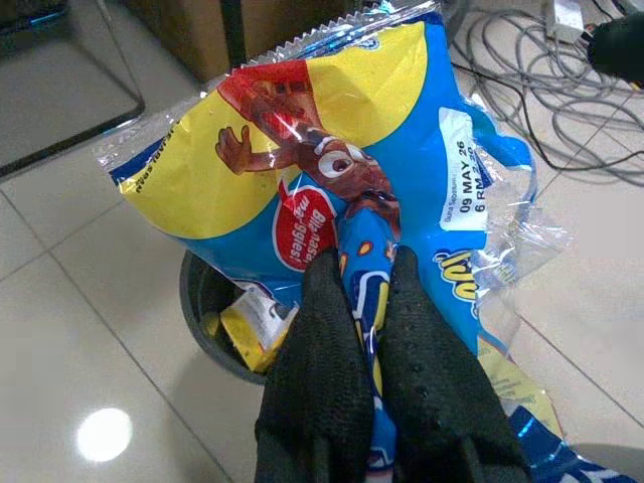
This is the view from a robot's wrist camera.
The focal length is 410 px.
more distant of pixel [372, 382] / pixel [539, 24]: Pixel [539, 24]
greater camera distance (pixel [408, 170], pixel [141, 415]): Pixel [141, 415]
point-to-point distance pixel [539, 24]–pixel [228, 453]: 50.5 in
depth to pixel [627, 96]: 40.9 in
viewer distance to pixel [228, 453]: 24.9 in
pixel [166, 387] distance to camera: 25.9 in
